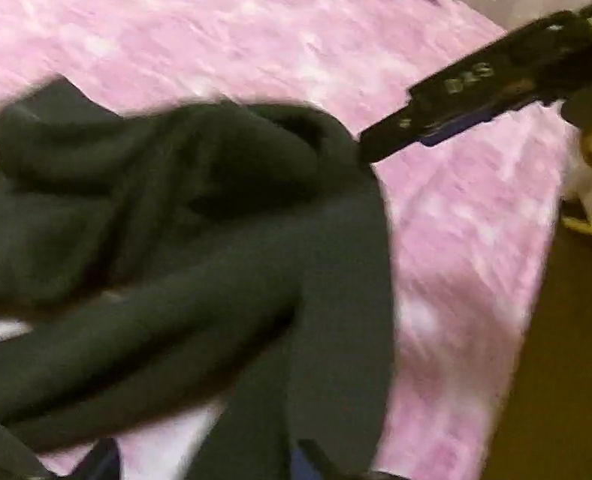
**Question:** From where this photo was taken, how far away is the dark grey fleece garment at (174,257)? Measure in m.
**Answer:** Estimated at 0.39 metres.

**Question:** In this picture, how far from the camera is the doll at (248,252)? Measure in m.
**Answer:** This image doesn't seem to have a doll in it.

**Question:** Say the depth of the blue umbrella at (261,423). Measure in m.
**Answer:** I don't see any blue umbrella in this image.

